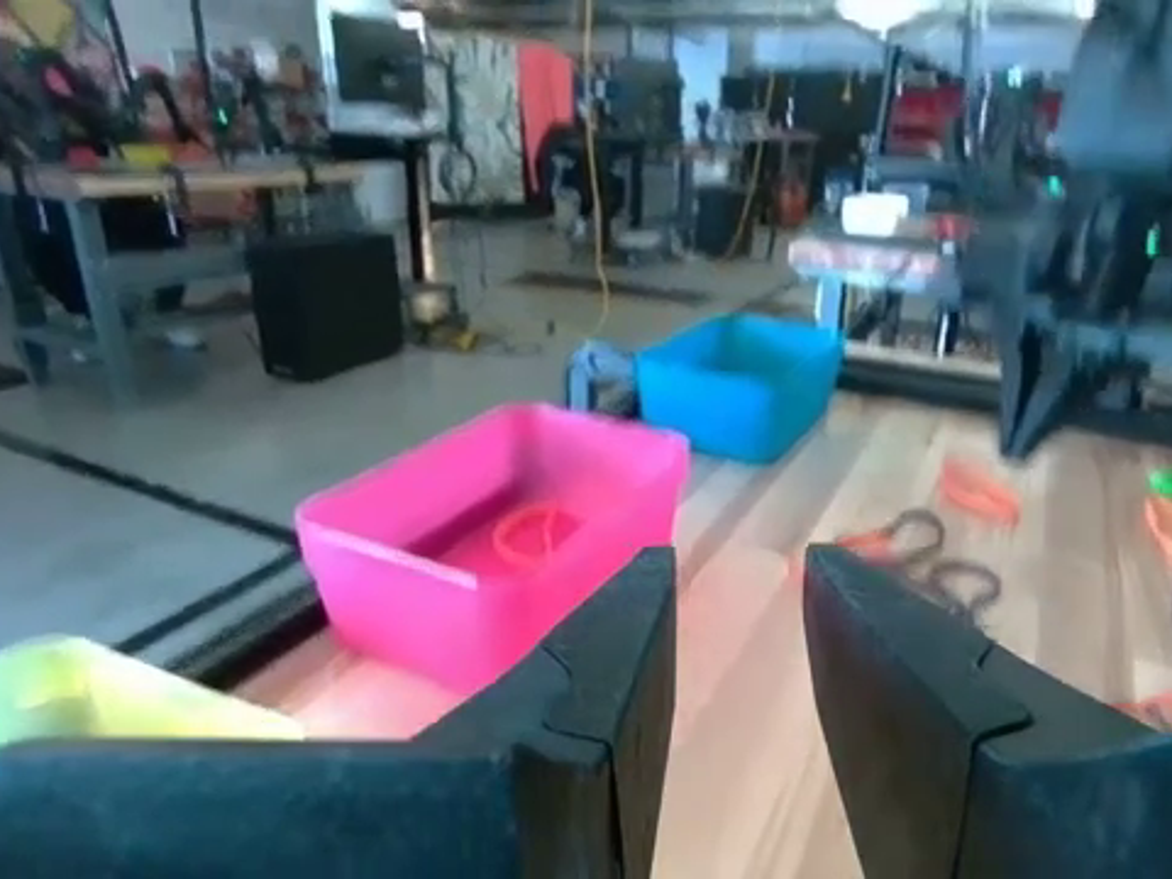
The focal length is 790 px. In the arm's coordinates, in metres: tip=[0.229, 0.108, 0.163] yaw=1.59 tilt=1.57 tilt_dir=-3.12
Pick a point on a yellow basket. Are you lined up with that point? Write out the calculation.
Yellow basket: pixel (54, 687)
Going straight down, the gripper lands: below the picture
Offset right in the picture ≈ -0.209 m
Offset up in the picture ≈ 0.112 m
Picture right, in the arm's axes = (cos(yaw), sin(yaw)) = (cos(1.59), sin(1.59)) = (-0.019, 1.000)
Picture up, in the arm's axes = (-sin(yaw), cos(yaw)) = (-1.000, -0.019)
Move = offset right × picture right + offset up × picture up = -0.209 × (-0.019, 1.000) + 0.112 × (-1.000, -0.019) = (-0.108, -0.211) m
Goal = tip + move = (0.229, 0.108) + (-0.108, -0.211) = (0.121, -0.103) m
Length of the move = √((-0.108)² + (-0.211)²) = 0.237 m
Lined up (within 0.02 m)? 0.237 ≥ 0.02, so no
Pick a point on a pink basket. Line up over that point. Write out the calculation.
Pink basket: pixel (467, 540)
Going straight down, the gripper lands: below the picture
Offset right in the picture ≈ -0.131 m
Offset up in the picture ≈ 0.319 m
Picture right, in the arm's axes = (cos(yaw), sin(yaw)) = (cos(1.59), sin(1.59)) = (-0.019, 1.000)
Picture up, in the arm's axes = (-sin(yaw), cos(yaw)) = (-1.000, -0.019)
Move = offset right × picture right + offset up × picture up = -0.131 × (-0.019, 1.000) + 0.319 × (-1.000, -0.019) = (-0.317, -0.137) m
Goal = tip + move = (0.229, 0.108) + (-0.317, -0.137) = (-0.088, -0.029) m
Length of the move = √((-0.317)² + (-0.137)²) = 0.345 m
Lined up before moving (within 0.02 m)? 0.345 ≥ 0.02, so no
